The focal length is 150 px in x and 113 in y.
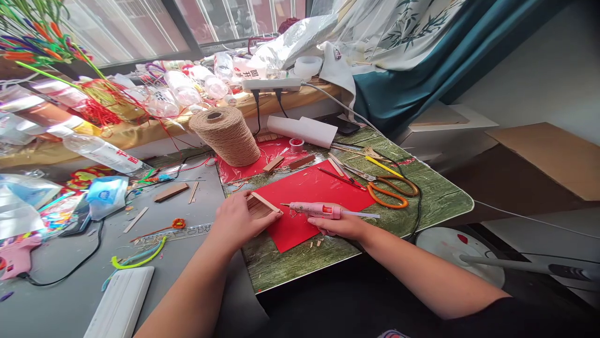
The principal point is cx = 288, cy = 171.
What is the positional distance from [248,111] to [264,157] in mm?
192

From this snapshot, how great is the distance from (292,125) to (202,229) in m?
0.464

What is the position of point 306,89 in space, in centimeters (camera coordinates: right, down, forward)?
(5.6, -34.3, 46.4)

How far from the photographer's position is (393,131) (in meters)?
0.640

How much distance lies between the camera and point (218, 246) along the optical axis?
255mm

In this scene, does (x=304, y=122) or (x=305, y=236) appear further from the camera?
(x=304, y=122)

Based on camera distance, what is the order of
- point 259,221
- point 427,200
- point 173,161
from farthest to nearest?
point 173,161 > point 427,200 > point 259,221

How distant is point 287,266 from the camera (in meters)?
0.313

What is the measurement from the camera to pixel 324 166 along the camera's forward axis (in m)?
0.460

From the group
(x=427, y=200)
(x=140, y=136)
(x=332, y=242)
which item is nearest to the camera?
(x=332, y=242)

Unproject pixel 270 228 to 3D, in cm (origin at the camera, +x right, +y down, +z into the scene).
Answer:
(-4.6, 18.3, 36.5)

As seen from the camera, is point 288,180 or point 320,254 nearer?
point 320,254

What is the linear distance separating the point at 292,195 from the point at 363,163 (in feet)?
0.848

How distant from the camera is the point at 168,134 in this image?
1.444 ft

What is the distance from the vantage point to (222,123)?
0.335 metres

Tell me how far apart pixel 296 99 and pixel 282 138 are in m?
0.169

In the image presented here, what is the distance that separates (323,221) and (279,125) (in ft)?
1.315

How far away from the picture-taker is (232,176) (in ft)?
1.530

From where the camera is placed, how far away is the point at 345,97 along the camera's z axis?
50.8 centimetres

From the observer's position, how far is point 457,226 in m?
0.916

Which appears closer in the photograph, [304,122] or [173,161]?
[304,122]

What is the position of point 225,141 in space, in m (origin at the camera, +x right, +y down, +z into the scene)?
(-0.159, -0.101, 0.368)

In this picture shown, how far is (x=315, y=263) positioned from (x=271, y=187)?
0.255 m
